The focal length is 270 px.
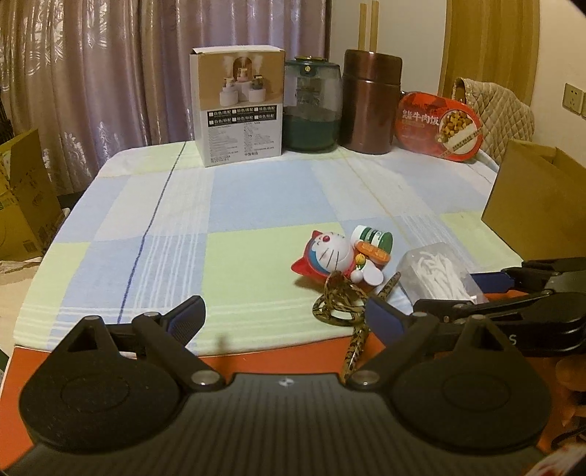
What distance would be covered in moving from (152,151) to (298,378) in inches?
20.50

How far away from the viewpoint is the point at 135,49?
0.882m

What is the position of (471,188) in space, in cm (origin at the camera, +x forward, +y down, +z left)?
(40.0, -8.0, -32.6)

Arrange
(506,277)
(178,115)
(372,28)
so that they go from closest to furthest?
(506,277) < (372,28) < (178,115)

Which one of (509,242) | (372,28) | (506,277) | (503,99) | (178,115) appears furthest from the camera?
(178,115)

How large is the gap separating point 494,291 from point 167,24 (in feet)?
4.517

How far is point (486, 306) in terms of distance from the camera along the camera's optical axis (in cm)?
12.4

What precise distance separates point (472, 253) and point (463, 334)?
0.255 m

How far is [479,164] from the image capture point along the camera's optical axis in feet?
1.605

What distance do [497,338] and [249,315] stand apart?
0.175 meters

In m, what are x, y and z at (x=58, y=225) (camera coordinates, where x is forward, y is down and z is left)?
(0.793, -0.030, 0.892)

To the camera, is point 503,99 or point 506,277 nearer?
point 506,277

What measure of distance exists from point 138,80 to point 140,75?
0.081ft

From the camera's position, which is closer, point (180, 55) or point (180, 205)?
point (180, 205)

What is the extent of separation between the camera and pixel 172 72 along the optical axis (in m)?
1.011

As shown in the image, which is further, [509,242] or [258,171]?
[258,171]

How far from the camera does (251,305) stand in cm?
21.5

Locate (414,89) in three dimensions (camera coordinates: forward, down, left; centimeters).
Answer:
(63.3, -40.3, -35.9)

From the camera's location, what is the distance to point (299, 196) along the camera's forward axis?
349 mm

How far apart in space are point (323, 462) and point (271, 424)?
0.045 feet

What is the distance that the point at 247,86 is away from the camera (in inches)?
14.08

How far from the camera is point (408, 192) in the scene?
0.373 metres

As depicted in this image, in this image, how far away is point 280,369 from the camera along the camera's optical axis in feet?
0.568
